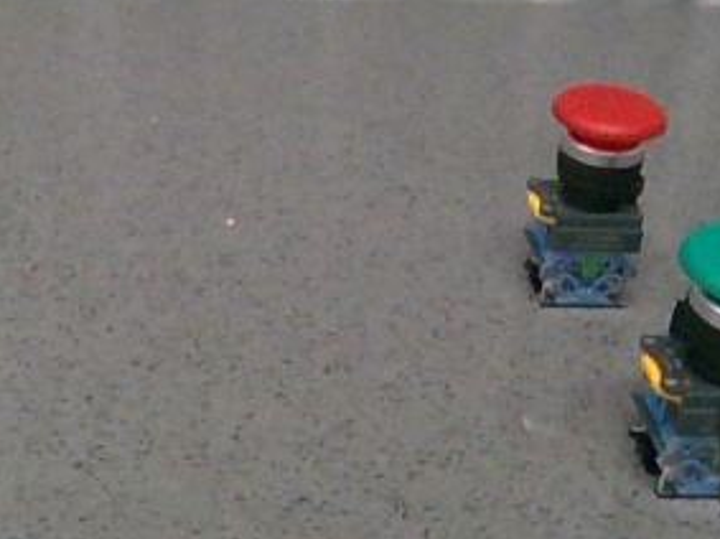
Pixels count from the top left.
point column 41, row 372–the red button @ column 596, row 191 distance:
20.0 centimetres
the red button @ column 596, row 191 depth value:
36.3 centimetres
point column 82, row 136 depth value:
47.9 centimetres
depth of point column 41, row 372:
33.2 centimetres
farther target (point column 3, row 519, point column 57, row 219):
Point column 57, row 219
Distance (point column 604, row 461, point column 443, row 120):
23.9 centimetres
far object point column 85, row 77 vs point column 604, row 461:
Point column 85, row 77
